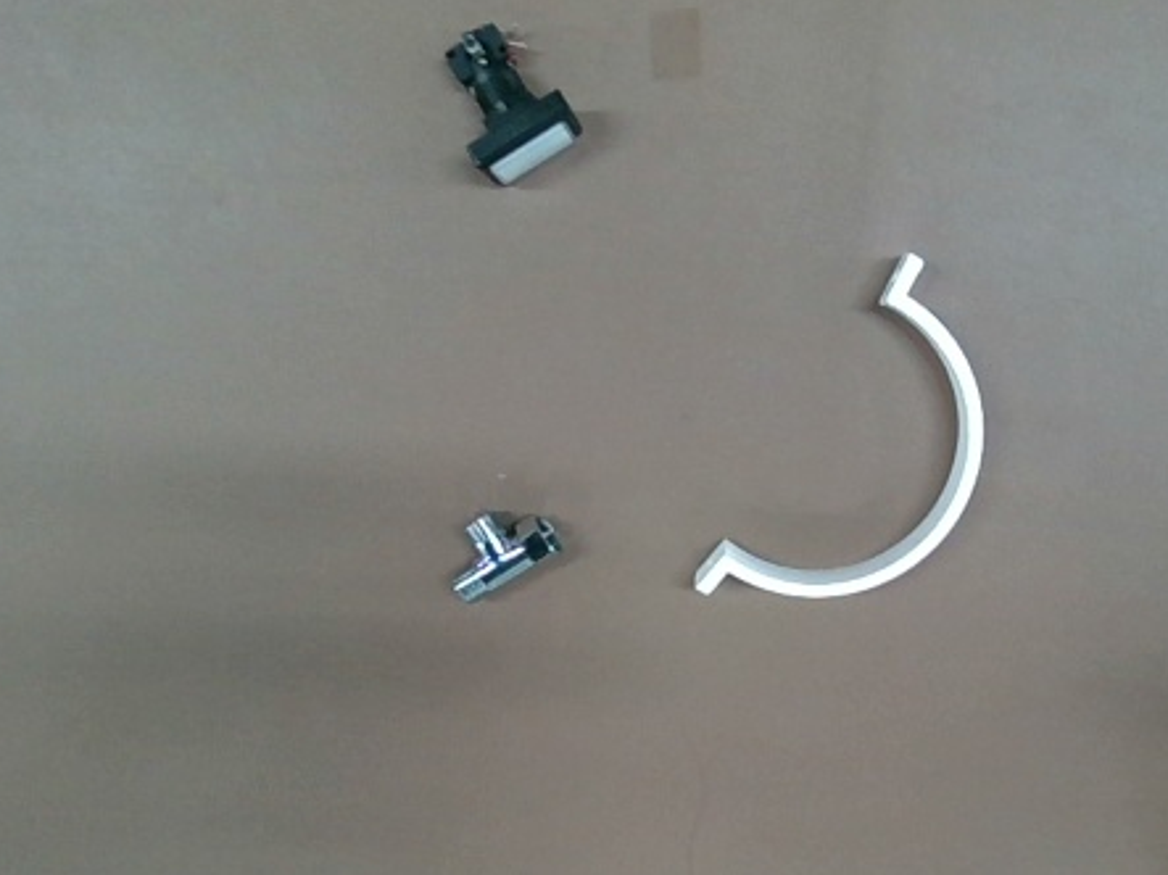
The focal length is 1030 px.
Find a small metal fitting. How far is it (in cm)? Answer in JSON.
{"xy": [507, 549], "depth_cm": 52.2}
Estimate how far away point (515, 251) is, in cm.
50.0
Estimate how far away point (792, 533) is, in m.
0.53
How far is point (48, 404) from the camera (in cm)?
52.4
